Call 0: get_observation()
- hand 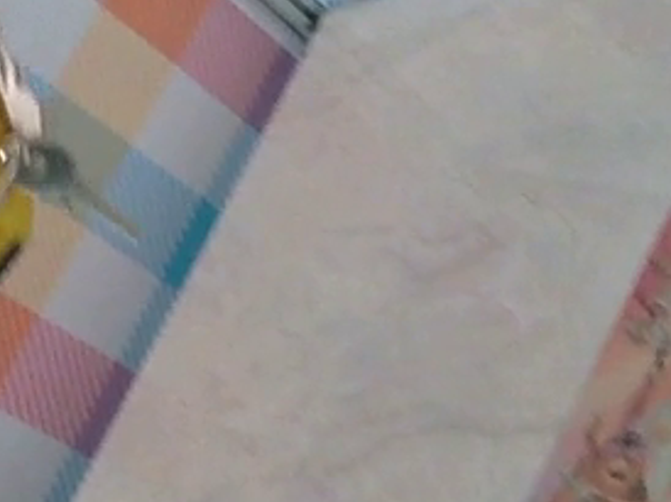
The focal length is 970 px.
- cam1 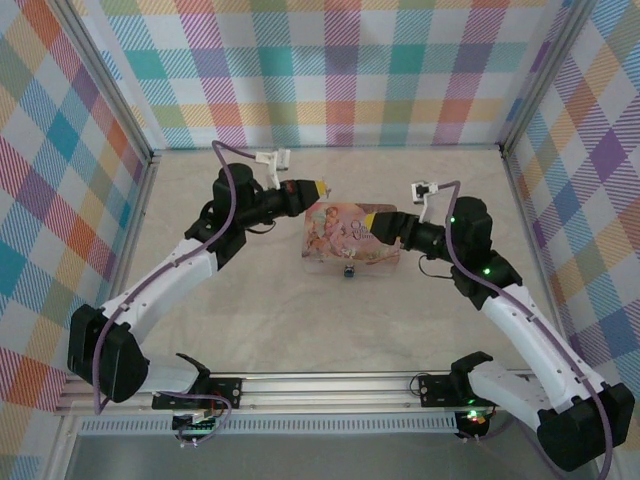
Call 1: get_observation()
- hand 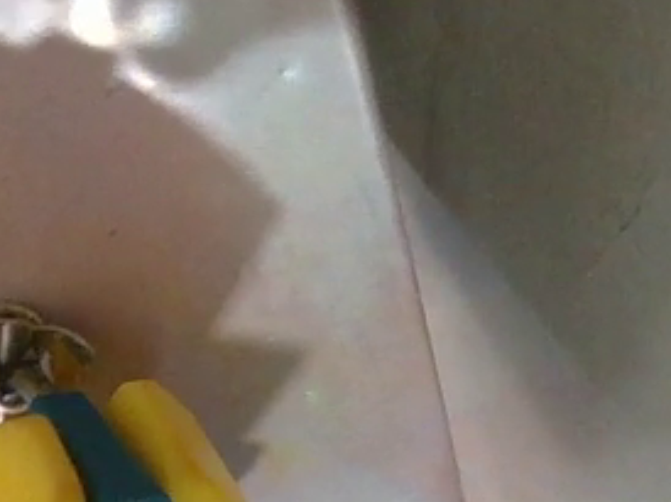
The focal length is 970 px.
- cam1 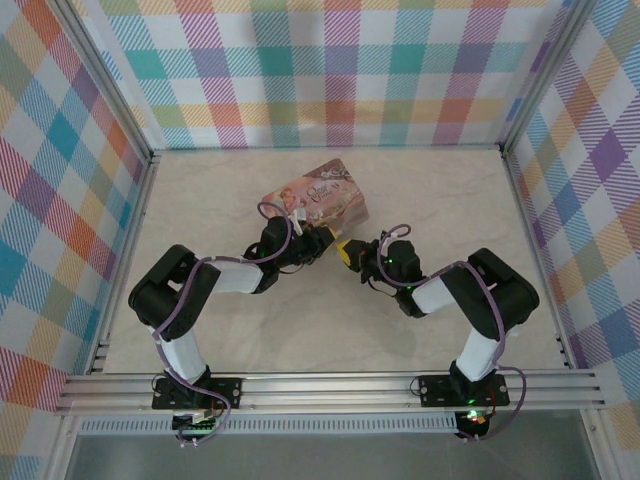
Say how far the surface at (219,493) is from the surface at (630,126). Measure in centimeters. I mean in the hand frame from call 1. Straight line: 10.4 cm.
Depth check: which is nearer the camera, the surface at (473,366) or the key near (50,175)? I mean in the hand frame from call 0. I'd say the key near (50,175).
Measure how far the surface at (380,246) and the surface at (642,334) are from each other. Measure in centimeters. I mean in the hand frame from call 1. Just about 6.8 cm.
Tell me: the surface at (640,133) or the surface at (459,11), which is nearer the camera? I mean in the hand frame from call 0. It's the surface at (640,133).
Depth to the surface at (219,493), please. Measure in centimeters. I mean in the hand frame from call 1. That's 11.1 cm.
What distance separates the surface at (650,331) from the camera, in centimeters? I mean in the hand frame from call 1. 18.6 cm, roughly.
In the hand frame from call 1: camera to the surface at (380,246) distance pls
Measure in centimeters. Its depth is about 14.5 cm.
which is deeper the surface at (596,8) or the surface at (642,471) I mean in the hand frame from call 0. That would be the surface at (596,8).
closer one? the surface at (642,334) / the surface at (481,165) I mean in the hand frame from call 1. The surface at (642,334), it seems.
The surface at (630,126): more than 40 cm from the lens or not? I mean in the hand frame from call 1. No.
